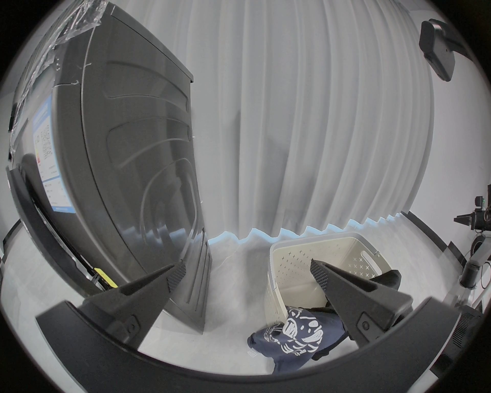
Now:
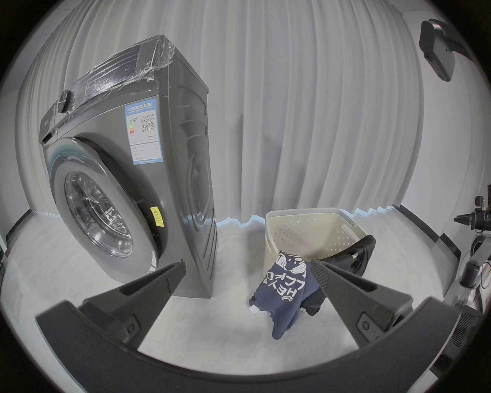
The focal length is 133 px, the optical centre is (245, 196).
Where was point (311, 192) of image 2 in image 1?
[320, 203]
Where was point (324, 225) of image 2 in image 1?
[339, 251]
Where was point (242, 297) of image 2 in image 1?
[239, 333]
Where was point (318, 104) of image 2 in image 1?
[333, 99]
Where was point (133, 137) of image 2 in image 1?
[41, 169]
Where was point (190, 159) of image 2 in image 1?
[149, 183]
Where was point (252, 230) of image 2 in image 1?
[252, 247]
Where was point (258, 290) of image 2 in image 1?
[258, 335]
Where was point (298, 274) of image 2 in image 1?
[311, 342]
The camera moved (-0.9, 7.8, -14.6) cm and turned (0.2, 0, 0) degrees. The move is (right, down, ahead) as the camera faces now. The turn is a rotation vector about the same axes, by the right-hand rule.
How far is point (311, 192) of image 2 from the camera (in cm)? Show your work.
In image 1: (320, 203)
Lens distortion: too large to triangulate
Estimated depth ≈ 93.8 cm
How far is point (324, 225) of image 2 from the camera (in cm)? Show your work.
In image 1: (339, 251)
Lens distortion: too large to triangulate
Estimated depth ≈ 58.4 cm
